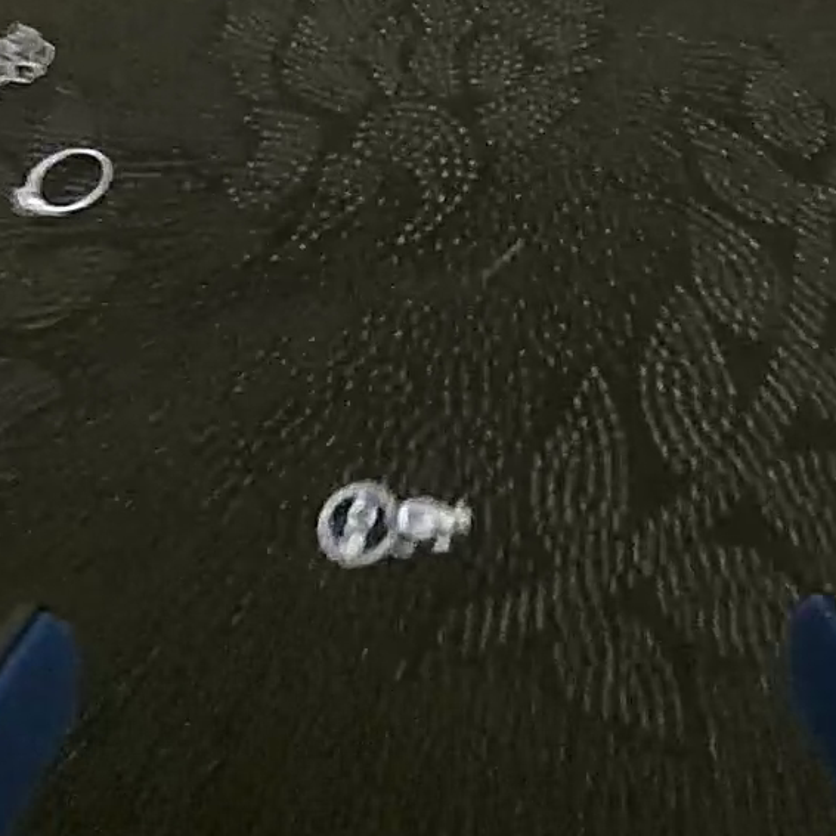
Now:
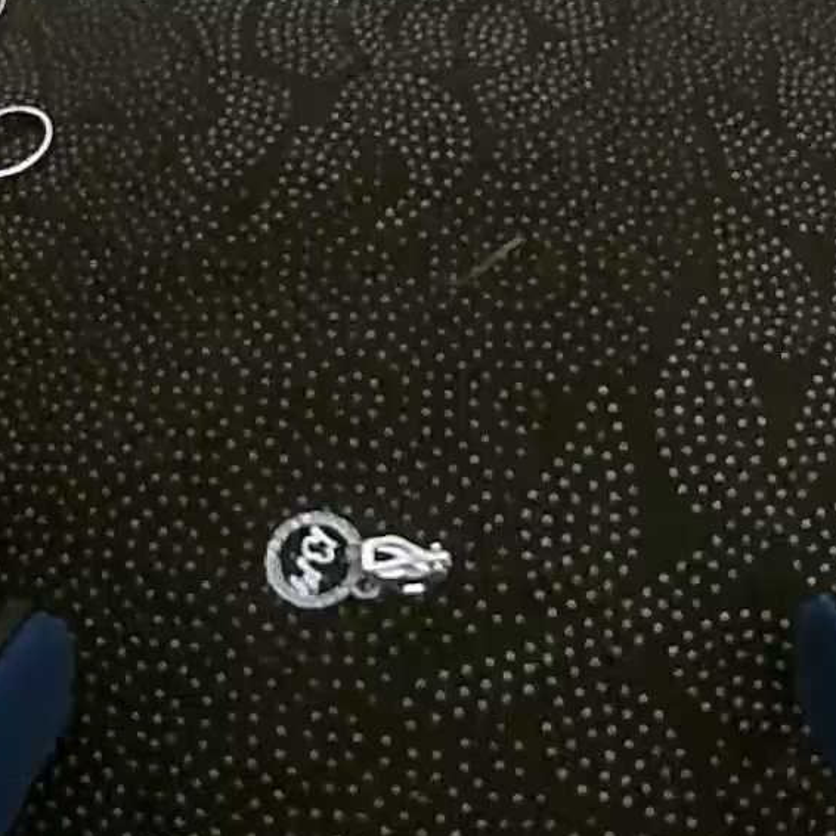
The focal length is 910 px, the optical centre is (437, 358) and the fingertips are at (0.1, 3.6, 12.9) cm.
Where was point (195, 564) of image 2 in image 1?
[259, 533]
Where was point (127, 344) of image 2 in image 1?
[192, 351]
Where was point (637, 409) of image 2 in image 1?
[624, 385]
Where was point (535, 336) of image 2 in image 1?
[536, 327]
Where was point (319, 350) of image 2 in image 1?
[355, 349]
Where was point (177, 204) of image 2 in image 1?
[226, 229]
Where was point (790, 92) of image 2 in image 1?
[757, 95]
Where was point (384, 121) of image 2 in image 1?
[400, 147]
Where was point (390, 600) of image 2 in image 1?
[422, 555]
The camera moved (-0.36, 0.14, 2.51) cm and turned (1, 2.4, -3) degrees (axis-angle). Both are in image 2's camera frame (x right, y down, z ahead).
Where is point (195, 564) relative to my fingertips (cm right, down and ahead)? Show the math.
Match in image 1: (259, 533)
Lens distortion: too large to triangulate
Depth by eye ~ 11.9 cm
Right of the camera ~ -3.3 cm
Down from the camera ~ 2.8 cm
Offset = (right, down, depth) - fingertips = (-3.3, 2.8, 11.9) - (0.1, 3.6, 12.9) = (-3.4, -0.8, -1.0) cm
Would closing now pinch that exact spot? maybe
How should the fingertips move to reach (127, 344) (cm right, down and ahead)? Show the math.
Match in image 1: (192, 351)
Lens distortion: too large to triangulate
Depth by eye ~ 13.6 cm
Right of the camera ~ -4.8 cm
Down from the camera ~ -0.2 cm
Offset = (right, down, depth) - fingertips = (-4.8, -0.2, 13.6) - (0.1, 3.6, 12.9) = (-4.9, -3.8, 0.7) cm
Would closing now pinch that exact spot? no
